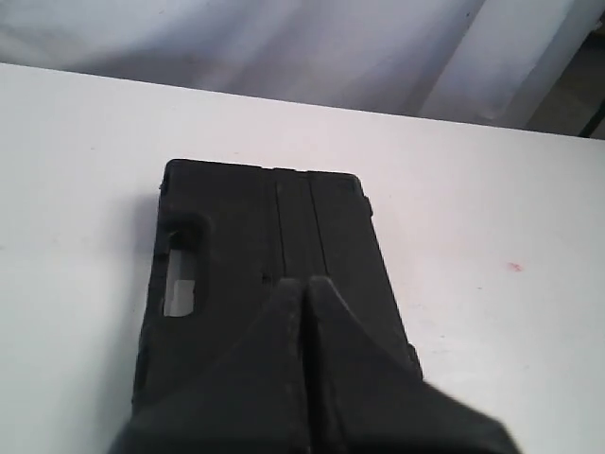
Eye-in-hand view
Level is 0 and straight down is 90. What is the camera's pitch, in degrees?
47°.
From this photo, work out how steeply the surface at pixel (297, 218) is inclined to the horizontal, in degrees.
1°.
